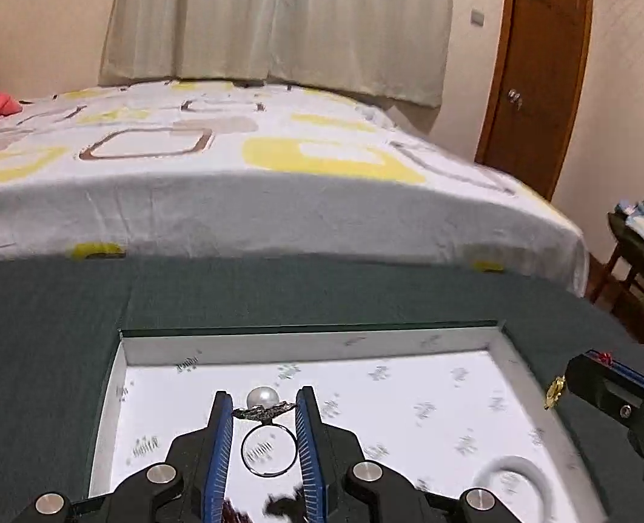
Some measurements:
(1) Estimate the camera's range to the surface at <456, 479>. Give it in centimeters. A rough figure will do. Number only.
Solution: 21
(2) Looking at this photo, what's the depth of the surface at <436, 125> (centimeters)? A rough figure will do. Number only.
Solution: 192
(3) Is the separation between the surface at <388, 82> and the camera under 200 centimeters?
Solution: yep
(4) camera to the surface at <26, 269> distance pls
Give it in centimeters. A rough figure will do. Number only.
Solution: 35
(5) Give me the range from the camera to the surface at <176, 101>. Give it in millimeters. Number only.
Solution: 1003
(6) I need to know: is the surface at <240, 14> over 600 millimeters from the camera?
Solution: yep
